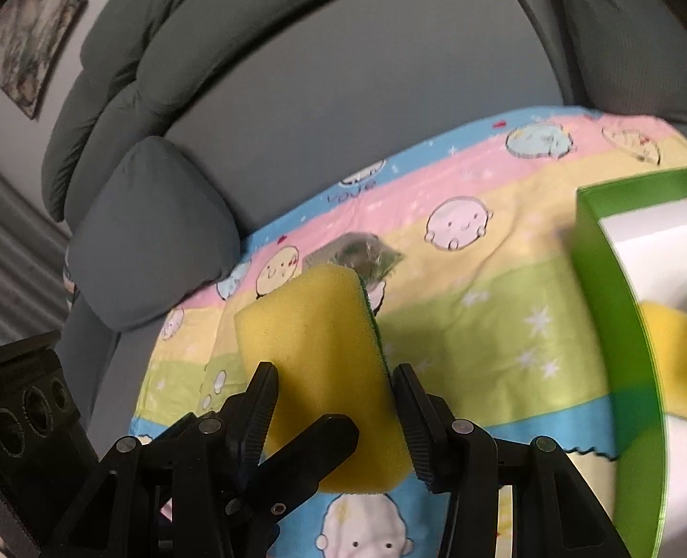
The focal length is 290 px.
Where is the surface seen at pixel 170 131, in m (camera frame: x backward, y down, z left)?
(-0.529, -0.347, 0.392)

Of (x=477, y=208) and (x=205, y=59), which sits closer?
(x=477, y=208)

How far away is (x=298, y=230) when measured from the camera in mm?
523

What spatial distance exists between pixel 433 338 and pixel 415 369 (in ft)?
0.100

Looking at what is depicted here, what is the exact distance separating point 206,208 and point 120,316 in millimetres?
472

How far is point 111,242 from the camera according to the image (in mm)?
528

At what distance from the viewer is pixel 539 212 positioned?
9.57 inches

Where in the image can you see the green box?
[609, 303]

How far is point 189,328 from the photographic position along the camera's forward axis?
0.514m

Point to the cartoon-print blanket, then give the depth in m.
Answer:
[471,313], 0.233 m

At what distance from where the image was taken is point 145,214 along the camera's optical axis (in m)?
0.473

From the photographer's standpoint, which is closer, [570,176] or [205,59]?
[570,176]

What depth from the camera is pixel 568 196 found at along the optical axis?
0.230 meters

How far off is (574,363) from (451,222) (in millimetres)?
203

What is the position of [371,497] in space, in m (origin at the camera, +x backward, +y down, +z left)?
(-0.184, 0.170, -0.024)

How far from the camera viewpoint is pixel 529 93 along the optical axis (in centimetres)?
36.4

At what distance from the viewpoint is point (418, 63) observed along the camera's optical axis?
0.386 m

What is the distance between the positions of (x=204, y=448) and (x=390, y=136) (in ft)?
1.740

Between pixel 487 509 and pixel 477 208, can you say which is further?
pixel 477 208
